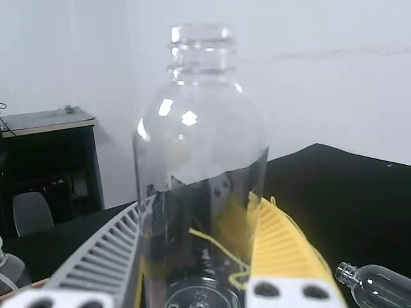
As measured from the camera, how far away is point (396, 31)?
0.35 m

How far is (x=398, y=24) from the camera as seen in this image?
0.34 meters
